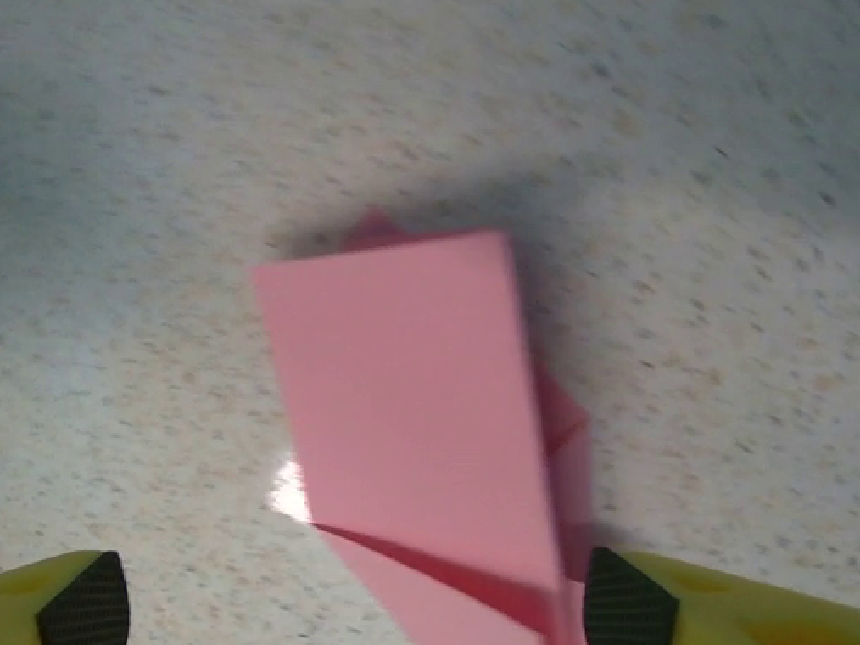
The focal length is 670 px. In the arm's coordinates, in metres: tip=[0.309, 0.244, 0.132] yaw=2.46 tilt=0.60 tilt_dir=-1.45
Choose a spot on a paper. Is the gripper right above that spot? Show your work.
Paper: pixel (443, 452)
Going straight down, the gripper lands at: (512, 447)
Gap right in the picture: about -0.021 m
Gap up in the picture: about -0.004 m
Picture right, in the arm's axes = (cos(yaw), sin(yaw)) = (cos(2.46), sin(2.46)) = (-0.777, 0.630)
Picture up, in the arm's axes = (-sin(yaw), cos(yaw)) = (-0.630, -0.777)
Move = gap right * picture right + gap up * picture up = -0.021 * (-0.777, 0.630) + (-0.004) * (-0.630, -0.777) = (0.019, -0.010) m
New position = tip + move = (0.309, 0.244) + (0.019, -0.010) = (0.328, 0.234) m
Length of the move = sqrt(0.019^2 + (-0.010)^2) = 0.021 m
Lined up (within 0.02 m)? 0.021 >= 0.02, so no
